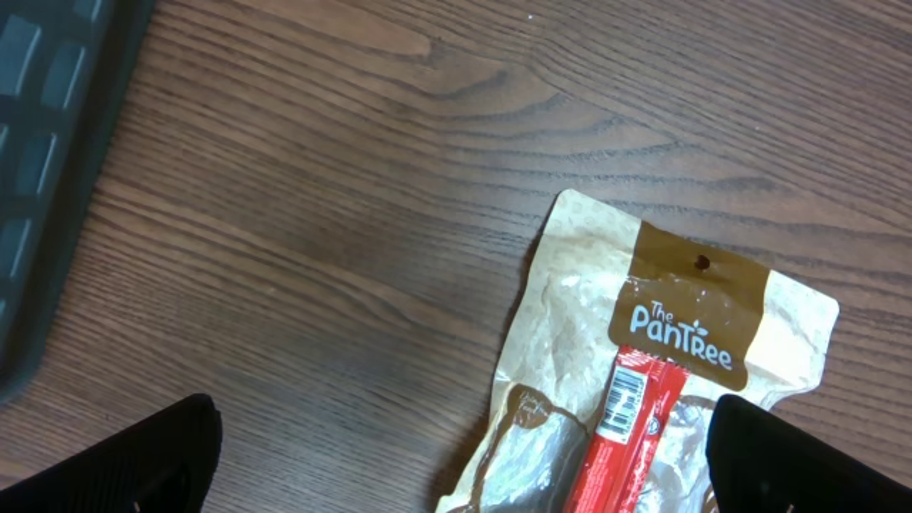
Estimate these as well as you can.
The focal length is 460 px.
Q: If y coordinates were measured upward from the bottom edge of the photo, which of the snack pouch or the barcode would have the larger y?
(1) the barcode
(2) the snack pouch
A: 2
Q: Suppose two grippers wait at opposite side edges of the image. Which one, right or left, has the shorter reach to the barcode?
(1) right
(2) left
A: 1
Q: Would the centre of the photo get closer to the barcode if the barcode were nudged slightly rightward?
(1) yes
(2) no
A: 2
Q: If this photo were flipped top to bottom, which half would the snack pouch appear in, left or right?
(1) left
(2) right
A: 2
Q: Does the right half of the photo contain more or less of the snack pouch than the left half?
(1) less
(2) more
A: 2
